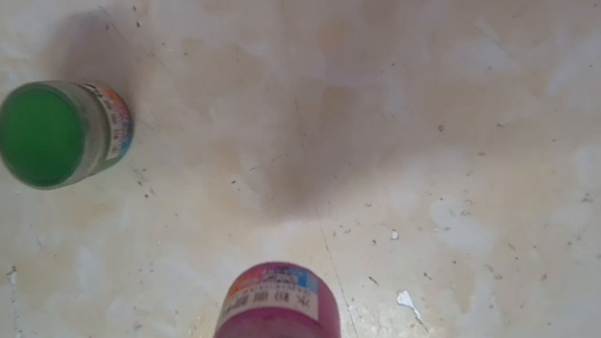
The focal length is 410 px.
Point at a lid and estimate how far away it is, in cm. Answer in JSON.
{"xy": [43, 125], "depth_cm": 13.0}
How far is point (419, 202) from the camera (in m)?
0.15
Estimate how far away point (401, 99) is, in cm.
14.6
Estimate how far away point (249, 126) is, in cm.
15.6
